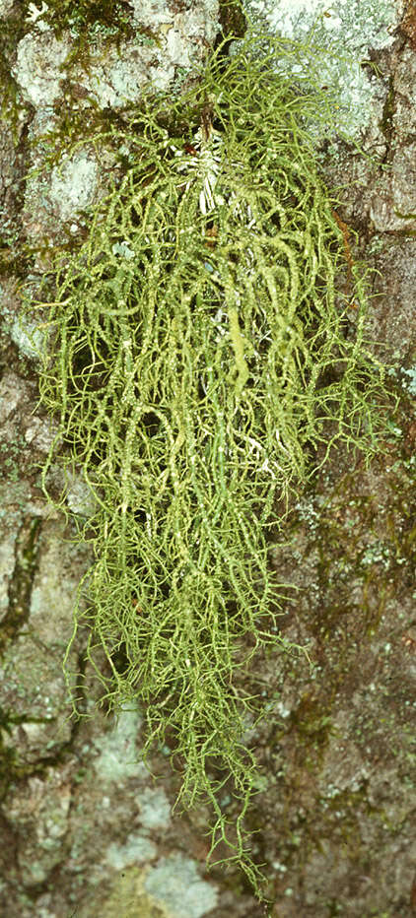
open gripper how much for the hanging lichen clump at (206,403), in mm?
Best guess: 65 millimetres.
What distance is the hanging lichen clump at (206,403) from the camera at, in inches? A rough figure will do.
Roughly 7 inches from the viewpoint.
